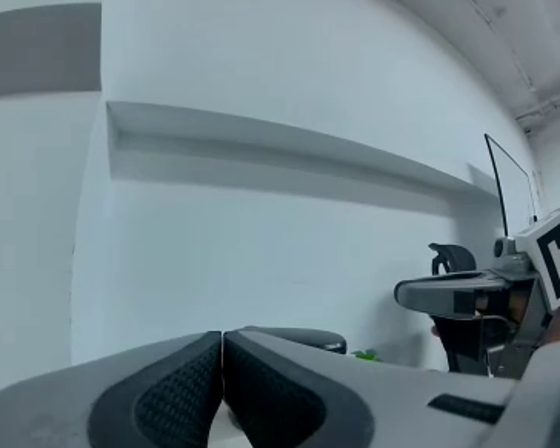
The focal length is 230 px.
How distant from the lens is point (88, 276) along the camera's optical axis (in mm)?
384

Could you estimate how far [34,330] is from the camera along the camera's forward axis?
25.1cm

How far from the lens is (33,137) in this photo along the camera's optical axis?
0.289 metres

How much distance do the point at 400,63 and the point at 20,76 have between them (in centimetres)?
150.8

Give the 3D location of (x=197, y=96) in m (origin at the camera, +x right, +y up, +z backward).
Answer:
(-0.190, 0.322, -0.507)

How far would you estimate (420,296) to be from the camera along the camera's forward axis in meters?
0.195

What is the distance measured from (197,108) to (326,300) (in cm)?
70.2

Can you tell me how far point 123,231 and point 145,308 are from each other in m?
0.217

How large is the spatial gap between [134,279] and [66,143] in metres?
0.375

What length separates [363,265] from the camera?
0.881 m

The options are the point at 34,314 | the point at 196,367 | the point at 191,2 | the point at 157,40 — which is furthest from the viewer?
the point at 191,2

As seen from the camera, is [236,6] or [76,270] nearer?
[76,270]

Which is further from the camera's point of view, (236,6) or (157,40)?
(236,6)

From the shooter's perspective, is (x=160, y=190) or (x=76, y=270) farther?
(x=160, y=190)

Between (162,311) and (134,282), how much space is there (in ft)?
0.358

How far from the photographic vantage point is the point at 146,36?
464 mm

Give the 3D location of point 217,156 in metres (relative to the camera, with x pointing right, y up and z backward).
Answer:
(-0.184, 0.209, -0.674)

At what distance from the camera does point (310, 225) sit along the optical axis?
31.18 inches

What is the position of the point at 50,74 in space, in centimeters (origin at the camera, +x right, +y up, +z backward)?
(-47.9, 34.1, -29.2)

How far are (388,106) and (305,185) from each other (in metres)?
0.485

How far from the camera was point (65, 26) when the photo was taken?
25.1cm

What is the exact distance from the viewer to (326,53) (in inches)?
30.41

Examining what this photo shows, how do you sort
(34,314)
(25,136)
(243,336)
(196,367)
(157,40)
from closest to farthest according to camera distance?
(196,367)
(243,336)
(34,314)
(25,136)
(157,40)
